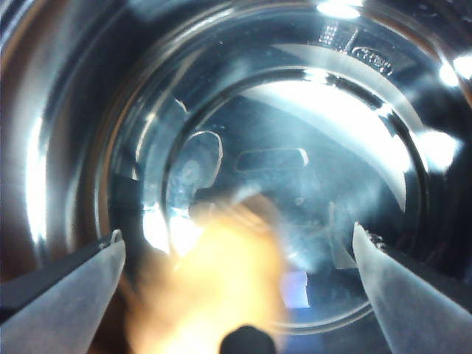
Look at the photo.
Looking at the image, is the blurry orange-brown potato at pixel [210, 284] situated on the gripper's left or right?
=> left
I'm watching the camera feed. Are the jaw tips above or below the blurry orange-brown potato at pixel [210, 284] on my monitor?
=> above
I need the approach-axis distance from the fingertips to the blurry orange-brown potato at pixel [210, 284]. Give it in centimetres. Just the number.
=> 1.7
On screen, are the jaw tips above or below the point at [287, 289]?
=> above
